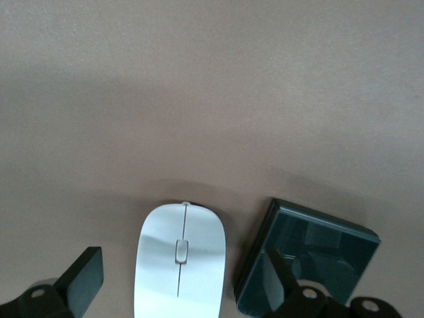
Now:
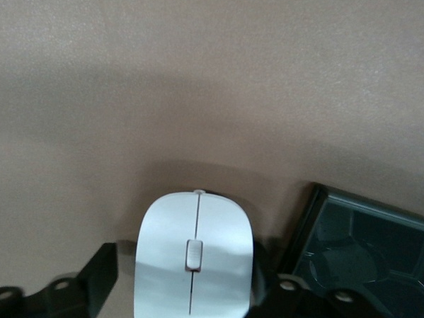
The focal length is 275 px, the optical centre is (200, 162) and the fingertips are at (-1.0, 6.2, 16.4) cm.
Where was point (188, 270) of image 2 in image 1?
[177, 262]
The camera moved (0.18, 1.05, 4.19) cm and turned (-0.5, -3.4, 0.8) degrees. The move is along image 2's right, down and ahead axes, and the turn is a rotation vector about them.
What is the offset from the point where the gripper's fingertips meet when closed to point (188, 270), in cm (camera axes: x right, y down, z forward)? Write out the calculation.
In image 1: (177, 262)
Lens distortion: small, but there's too little parallax to triangulate reliably
Estimated depth ≈ 12.0 cm
Right of the camera = (x - centre x) × depth / focal length = (188 - 200) × 12.0 / 275 = -0.5 cm
Down from the camera = (y - centre y) × depth / focal length = (270 - 162) × 12.0 / 275 = 4.7 cm
From the fingertips = (right, down, depth) - fingertips = (-0.5, 4.7, 12.0) - (-1.0, 6.2, 16.4) = (0.5, -1.5, -4.4) cm
Would the fingertips close on that exact spot? no
